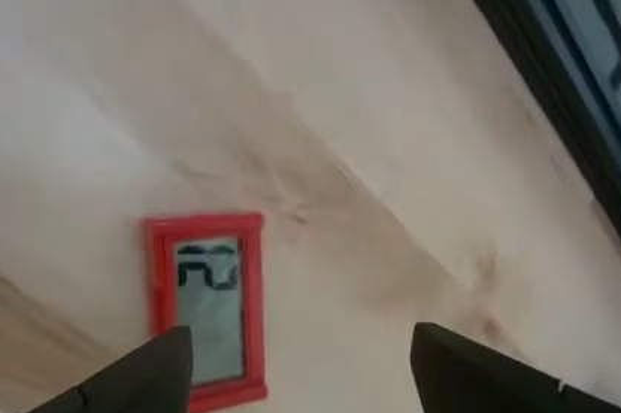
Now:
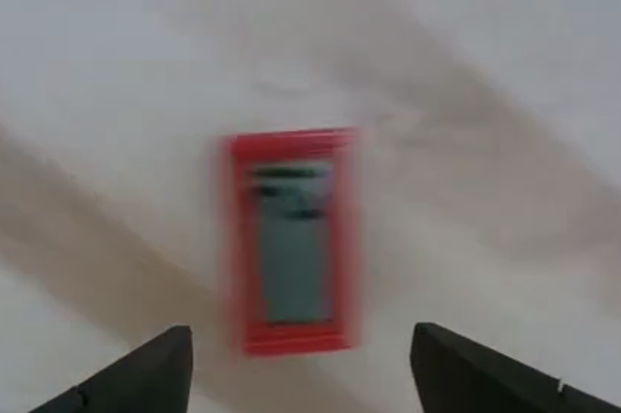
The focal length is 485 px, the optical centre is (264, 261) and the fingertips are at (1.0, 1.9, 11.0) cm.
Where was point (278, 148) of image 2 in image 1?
[197, 228]
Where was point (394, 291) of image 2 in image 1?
[287, 347]
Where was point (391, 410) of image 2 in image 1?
out of view
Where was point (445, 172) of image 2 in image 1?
[320, 246]
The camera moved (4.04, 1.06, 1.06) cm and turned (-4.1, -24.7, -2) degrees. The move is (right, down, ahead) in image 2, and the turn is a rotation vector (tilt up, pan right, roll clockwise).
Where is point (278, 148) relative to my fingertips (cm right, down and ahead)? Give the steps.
In image 1: (197, 228)
Lens distortion: small
Without the rotation = (197, 228) rotated by (4.1, 24.7, 2) degrees = (413, 192)
Parallax in x = 413 - 278 = 135 px
Pixels from centre = 413 - 264 = 149 px
Depth = (focal length · move right - pixels from centre · move ahead) / parallax = (485 · 4.04 - 149 · 1.06) / 135 = (1959.4 - 157.94) / 135 = 1801.46 / 135 = 13.3 cm
Right of the camera = (x - centre x) · depth / focal length = (278 - 264) · 13.3 / 485 = 0.4 cm
Down from the camera = (y - centre y) · depth / focal length = (148 - 261) · 13.3 / 485 = -3.1 cm
Offset = (right, down, depth) - fingertips = (0.4, -3.1, 13.3) - (1.0, 1.9, 11.0) = (-0.6, -5.0, 2.3) cm
Between the fingers? no
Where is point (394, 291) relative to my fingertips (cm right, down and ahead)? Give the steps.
In image 1: (287, 347)
Lens distortion: small
Without the rotation = (287, 347) rotated by (4.1, 24.7, 2) degrees = (511, 324)
Parallax in x = 511 - 394 = 117 px
Pixels from centre = 511 - 264 = 247 px
Depth = (focal length · move right - pixels from centre · move ahead) / parallax = (485 · 4.04 - 247 · 1.06) / 117 = (1959.4 - 261.82) / 117 = 1697.58 / 117 = 14.5 cm
Right of the camera = (x - centre x) · depth / focal length = (394 - 264) · 14.5 / 485 = 3.9 cm
Down from the camera = (y - centre y) · depth / focal length = (291 - 261) · 14.5 / 485 = 0.9 cm
Offset = (right, down, depth) - fingertips = (3.9, 0.9, 14.5) - (1.0, 1.9, 11.0) = (2.9, -1.0, 3.5) cm
Between the fingers? no
